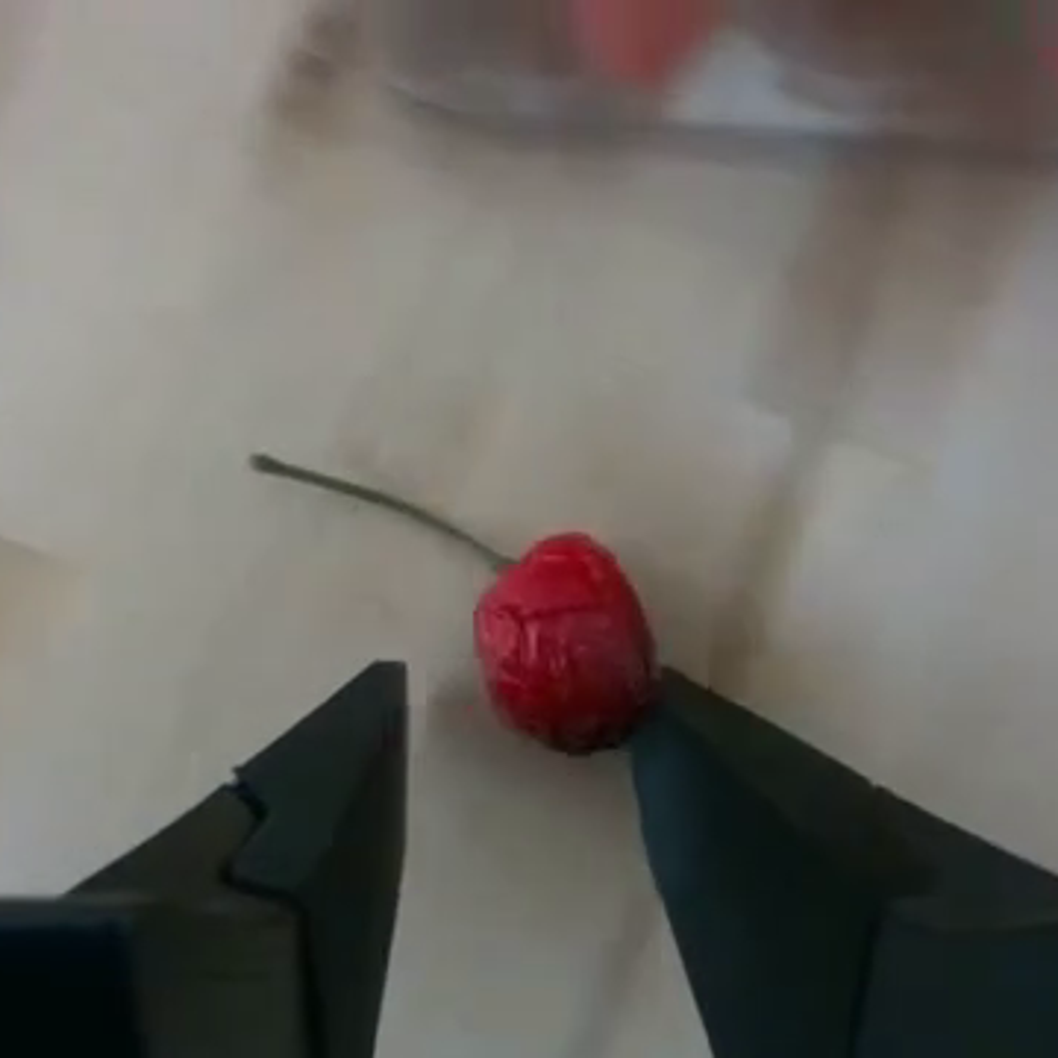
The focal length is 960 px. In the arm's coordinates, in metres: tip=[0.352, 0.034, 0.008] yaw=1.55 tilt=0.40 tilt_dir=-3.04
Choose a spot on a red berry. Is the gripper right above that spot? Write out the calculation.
Red berry: pixel (559, 639)
Going straight down, the gripper lands at: (522, 703)
Error right in the picture ≈ 0.004 m
Error up in the picture ≈ 0.008 m
Picture right, in the arm's axes = (cos(yaw), sin(yaw)) = (cos(1.55), sin(1.55)) = (0.021, 1.000)
Picture up, in the arm's axes = (-sin(yaw), cos(yaw)) = (-1.000, 0.021)
Move = error right × picture right + error up × picture up = 0.004 × (0.021, 1.000) + 0.008 × (-1.000, 0.021) = (-0.008, 0.004) m
Target = tip + move = (0.352, 0.034) + (-0.008, 0.004) = (0.344, 0.038) m
Length of the move = √((-0.008)² + 0.004²) = 0.009 m
Lined up (within 0.02 m)? 0.009 < 0.02, so yes
